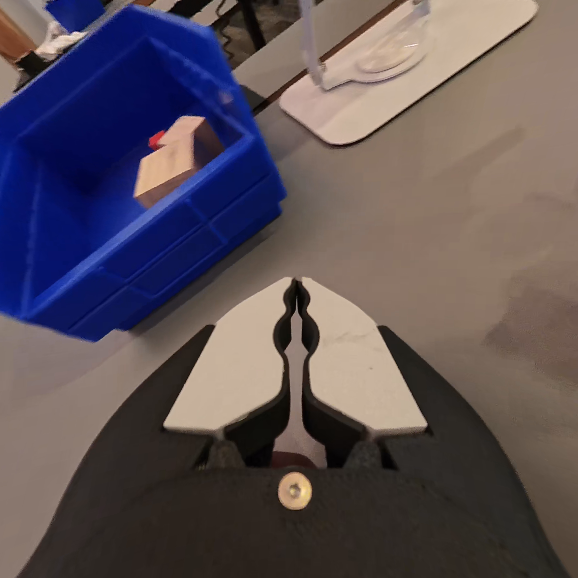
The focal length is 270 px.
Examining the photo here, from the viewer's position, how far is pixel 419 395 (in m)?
0.07

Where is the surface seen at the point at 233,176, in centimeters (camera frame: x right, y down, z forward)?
(-3.8, -7.7, 19.3)

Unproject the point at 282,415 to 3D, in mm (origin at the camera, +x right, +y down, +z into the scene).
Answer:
(-2, 34, 71)

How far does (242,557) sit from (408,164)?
25.8 centimetres

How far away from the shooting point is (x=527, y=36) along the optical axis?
0.24 metres

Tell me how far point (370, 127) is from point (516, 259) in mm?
181

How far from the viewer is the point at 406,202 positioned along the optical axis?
0.21 m

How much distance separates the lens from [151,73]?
35.3cm

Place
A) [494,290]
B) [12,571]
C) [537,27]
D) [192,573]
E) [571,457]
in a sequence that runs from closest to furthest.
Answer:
[192,573] < [571,457] < [494,290] < [12,571] < [537,27]

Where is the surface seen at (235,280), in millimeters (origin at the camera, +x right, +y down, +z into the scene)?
(-46, -7, 239)

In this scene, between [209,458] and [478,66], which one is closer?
[209,458]

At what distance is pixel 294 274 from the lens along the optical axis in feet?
0.71

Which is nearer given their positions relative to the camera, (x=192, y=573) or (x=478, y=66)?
(x=192, y=573)

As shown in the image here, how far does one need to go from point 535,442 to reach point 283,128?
352 mm

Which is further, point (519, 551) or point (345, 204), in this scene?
point (345, 204)

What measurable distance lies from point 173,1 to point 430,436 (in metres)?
2.29

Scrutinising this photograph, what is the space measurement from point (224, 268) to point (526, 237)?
0.22m

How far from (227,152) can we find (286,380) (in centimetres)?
16.9

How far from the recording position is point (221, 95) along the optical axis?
19.1cm

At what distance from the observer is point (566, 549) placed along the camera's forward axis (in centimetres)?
9.7

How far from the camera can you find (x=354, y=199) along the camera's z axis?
231mm

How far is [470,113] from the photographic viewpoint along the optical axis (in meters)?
0.23

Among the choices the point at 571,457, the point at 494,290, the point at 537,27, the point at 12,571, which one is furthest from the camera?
the point at 537,27
